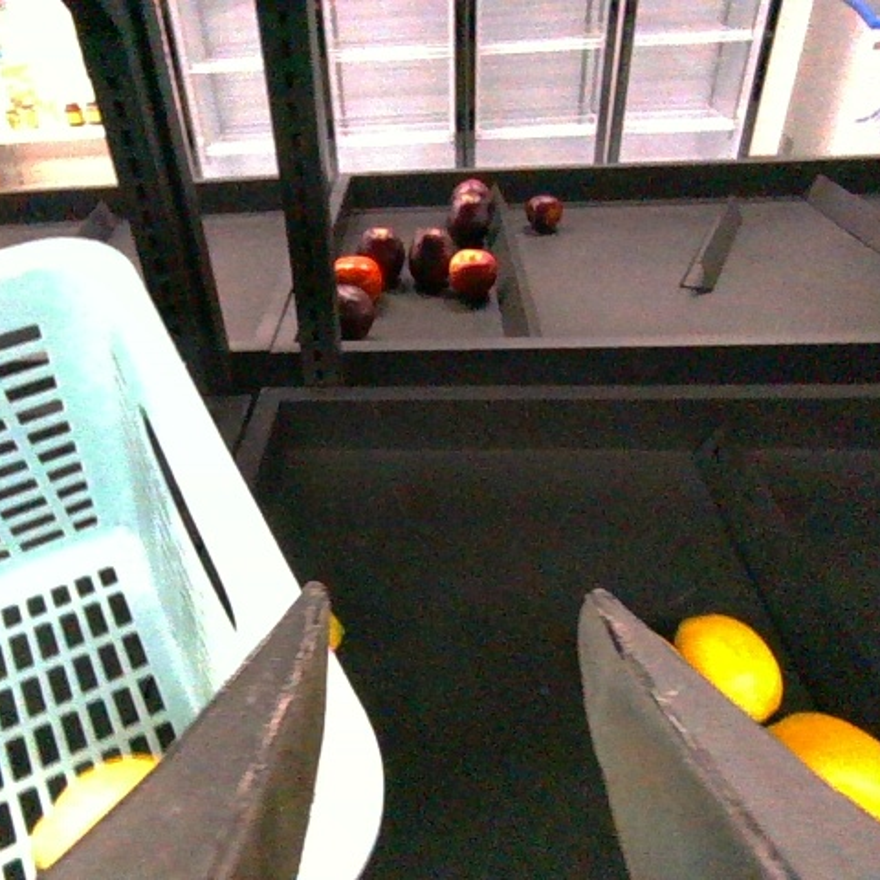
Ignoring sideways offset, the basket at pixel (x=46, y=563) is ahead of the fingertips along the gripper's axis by 0.244 metres.
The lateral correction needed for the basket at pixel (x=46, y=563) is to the left.
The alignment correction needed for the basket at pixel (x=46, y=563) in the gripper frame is 0.204 metres left and 0.190 metres down.
